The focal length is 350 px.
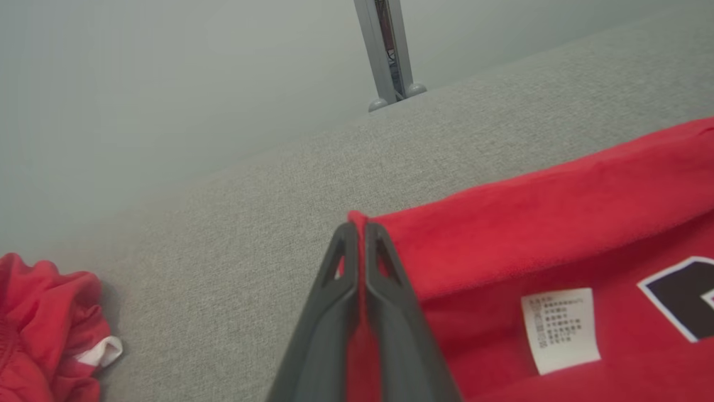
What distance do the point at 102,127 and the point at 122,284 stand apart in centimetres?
43.6

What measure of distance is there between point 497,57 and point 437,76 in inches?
4.50

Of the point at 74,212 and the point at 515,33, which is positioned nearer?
the point at 515,33

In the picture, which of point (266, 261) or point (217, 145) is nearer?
point (266, 261)

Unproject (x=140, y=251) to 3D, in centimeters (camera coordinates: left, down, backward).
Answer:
(17.9, 4.2, -28.9)

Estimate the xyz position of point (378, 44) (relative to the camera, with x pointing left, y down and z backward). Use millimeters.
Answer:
(-36, -258, -578)

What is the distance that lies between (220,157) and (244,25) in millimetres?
236

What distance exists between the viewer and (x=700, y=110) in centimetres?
21.5

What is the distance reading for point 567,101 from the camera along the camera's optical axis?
263mm

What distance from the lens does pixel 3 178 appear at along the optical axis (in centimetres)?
59.8

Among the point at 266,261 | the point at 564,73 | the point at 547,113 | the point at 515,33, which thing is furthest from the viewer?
the point at 515,33

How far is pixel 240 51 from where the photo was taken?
21.34 inches

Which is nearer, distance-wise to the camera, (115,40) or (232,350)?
(232,350)

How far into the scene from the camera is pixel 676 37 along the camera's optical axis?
29.8 centimetres

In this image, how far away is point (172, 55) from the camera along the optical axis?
52.8 cm

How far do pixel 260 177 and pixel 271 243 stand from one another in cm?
10.3

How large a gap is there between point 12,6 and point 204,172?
1.119 feet

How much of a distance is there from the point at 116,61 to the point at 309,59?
11.29 inches

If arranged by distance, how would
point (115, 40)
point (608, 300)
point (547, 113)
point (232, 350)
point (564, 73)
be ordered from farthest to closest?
point (115, 40)
point (564, 73)
point (547, 113)
point (232, 350)
point (608, 300)

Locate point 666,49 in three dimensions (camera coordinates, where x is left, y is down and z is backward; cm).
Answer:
(-26.8, -13.2, -28.6)

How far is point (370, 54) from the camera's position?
22.97 inches

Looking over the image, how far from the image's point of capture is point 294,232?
24.3 centimetres

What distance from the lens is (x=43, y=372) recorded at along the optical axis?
0.17 metres
